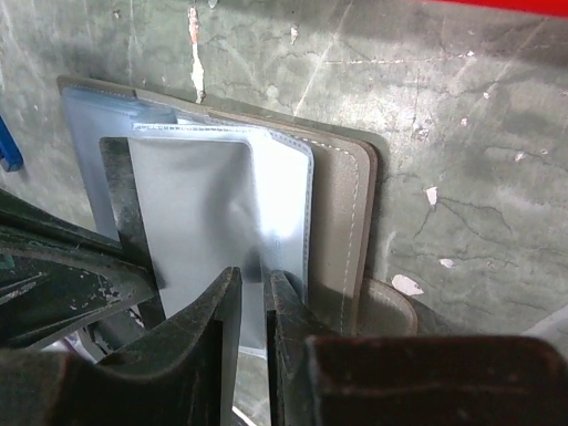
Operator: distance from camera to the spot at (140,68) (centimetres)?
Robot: 16.2 centimetres
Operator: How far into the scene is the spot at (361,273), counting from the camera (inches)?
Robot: 4.9 inches
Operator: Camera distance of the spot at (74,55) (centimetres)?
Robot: 19.1 centimetres
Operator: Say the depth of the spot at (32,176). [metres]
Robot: 0.309 metres
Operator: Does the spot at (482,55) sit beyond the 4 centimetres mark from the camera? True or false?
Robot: true
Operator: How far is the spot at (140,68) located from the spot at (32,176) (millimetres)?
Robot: 198 millimetres
